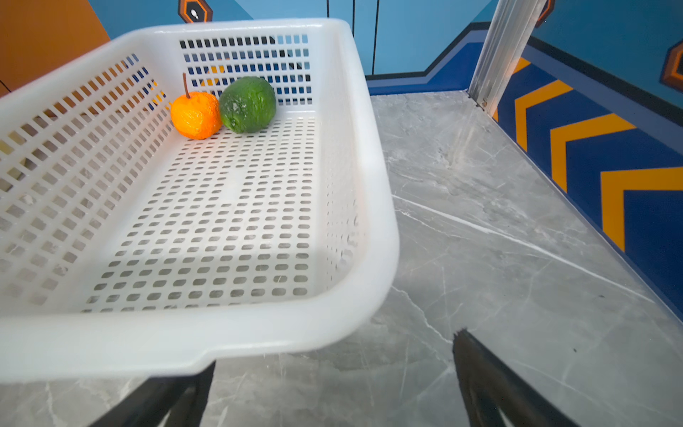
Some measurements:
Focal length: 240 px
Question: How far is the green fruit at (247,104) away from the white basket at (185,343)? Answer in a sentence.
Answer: My estimate is 27.0 centimetres.

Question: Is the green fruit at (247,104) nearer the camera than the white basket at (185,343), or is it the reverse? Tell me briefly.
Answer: Should be the white basket.

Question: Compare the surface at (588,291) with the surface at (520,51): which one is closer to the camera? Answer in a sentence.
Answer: The surface at (588,291) is nearer the lens.

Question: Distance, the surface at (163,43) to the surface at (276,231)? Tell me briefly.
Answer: 26.7 centimetres

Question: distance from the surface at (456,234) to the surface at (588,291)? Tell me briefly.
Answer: Straight line: 9.2 centimetres.

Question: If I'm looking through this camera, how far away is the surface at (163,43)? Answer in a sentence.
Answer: The camera is 29.0 centimetres from the surface at (163,43).

